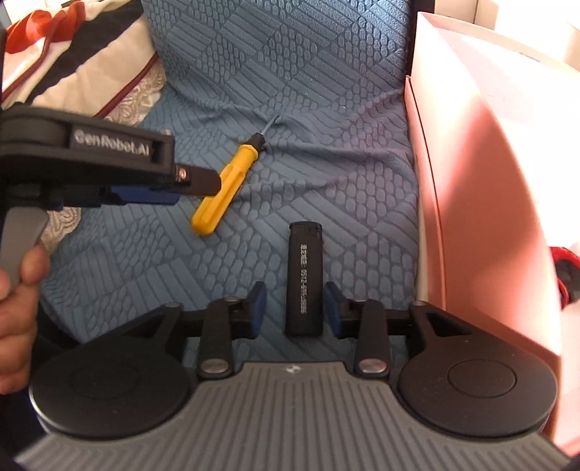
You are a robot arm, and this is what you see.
Estimate the real-world distance between pixel 323,134 and pixel 271,115.
(1) 0.295 metres
(2) 0.070 metres
(3) 0.144 metres
(4) 0.034 metres
Answer:
2
Is pixel 280,255 located more distant from the camera compared to pixel 478,155?
(1) Yes
(2) No
Answer:
1
Pixel 271,115 and pixel 477,147: which of them is farther from the lens?
(1) pixel 271,115
(2) pixel 477,147
Answer:
1
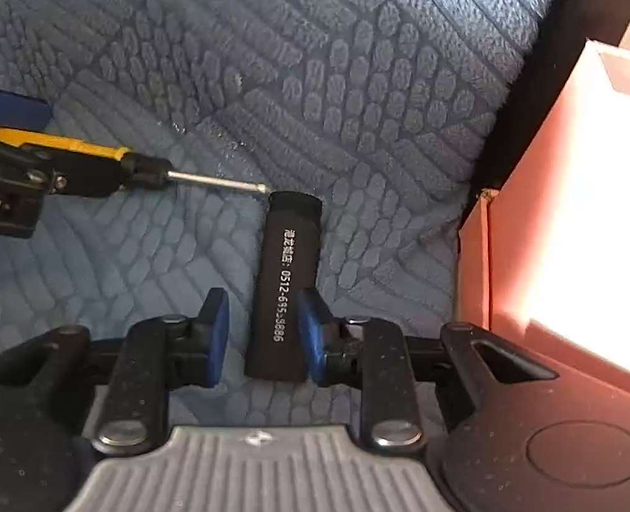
Estimate the real-world distance between pixel 123,198 and pixel 319,203.
(1) 0.093 metres
(2) 0.014 metres
(3) 0.050 metres
(4) 0.027 metres
Answer:
1
Is pixel 206,336 located more distant from the camera compared to pixel 293,200?
(1) Yes
(2) No
Answer:
2
Pixel 123,198 and pixel 440,383: which of them is farther from the lens?
(1) pixel 123,198
(2) pixel 440,383
Answer:
1
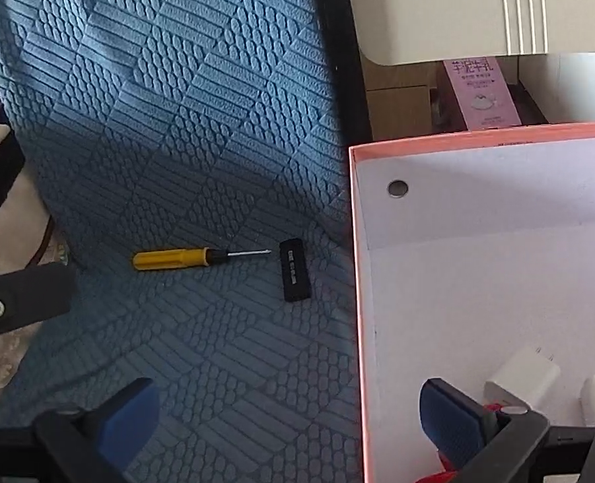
Estimate the real-world distance between pixel 2,59 and pixel 522,175.
(1) 0.533 metres
(2) 0.878 metres
Answer:
1
Pixel 490,115 and pixel 345,155: which of them is farther from the lens?
(1) pixel 345,155
(2) pixel 490,115
Answer:
2
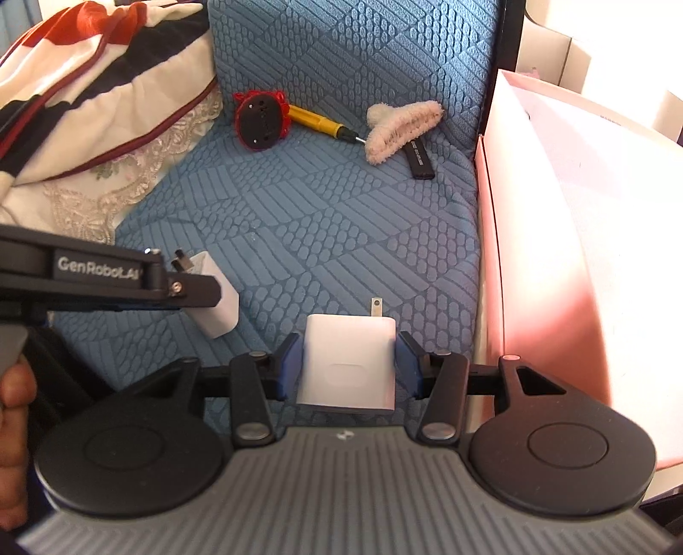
Estimate the real-world distance between pixel 115,179 and pixel 171,48.
(1) 0.377 metres
(2) 0.181 metres
(3) 0.087 metres
(4) 0.783 metres
Answer:
2
Pixel 499,300 and pixel 115,179: which of them is farther from the lens?
(1) pixel 499,300
(2) pixel 115,179
Answer:
2
